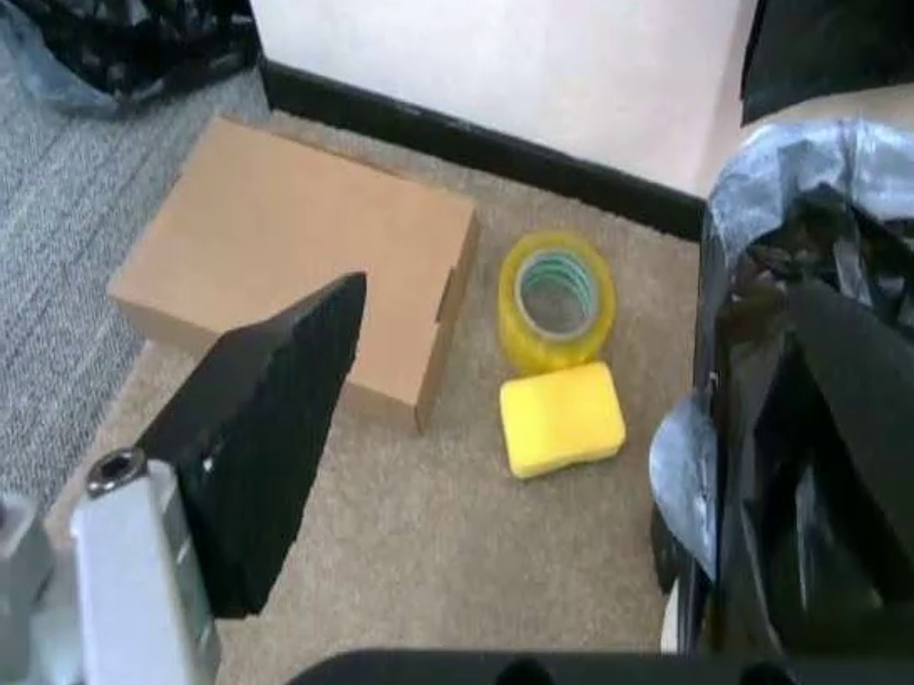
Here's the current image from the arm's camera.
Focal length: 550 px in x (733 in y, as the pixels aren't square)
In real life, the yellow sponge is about 11.4cm long.
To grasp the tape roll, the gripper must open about 11.9cm.
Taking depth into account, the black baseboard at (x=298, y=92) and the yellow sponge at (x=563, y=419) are 43.7cm apart.
